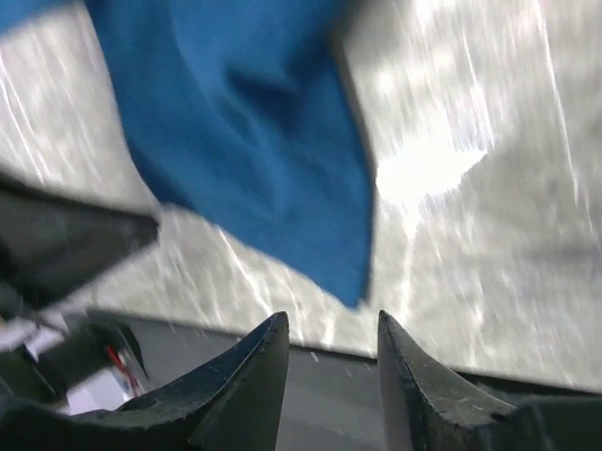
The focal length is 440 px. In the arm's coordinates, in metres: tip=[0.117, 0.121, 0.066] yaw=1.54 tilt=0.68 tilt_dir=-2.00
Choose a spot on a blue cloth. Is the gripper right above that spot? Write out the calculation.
Blue cloth: pixel (241, 134)
Spot straight below the gripper: (422, 243)
Error right in the picture ≈ -0.097 m
Error up in the picture ≈ 0.030 m
Picture right, in the arm's axes = (cos(yaw), sin(yaw)) = (cos(1.54), sin(1.54)) = (0.031, 1.000)
Picture up, in the arm's axes = (-sin(yaw), cos(yaw)) = (-1.000, 0.031)
Move = error right * picture right + error up * picture up = -0.097 * (0.031, 1.000) + 0.030 * (-1.000, 0.031) = (-0.033, -0.096) m
Target = tip + move = (0.117, 0.121) + (-0.033, -0.096) = (0.084, 0.025) m
Distance to move = sqrt((-0.033)^2 + (-0.096)^2) = 0.102 m
Lined up (within 0.02 m)? 0.102 >= 0.02, so no
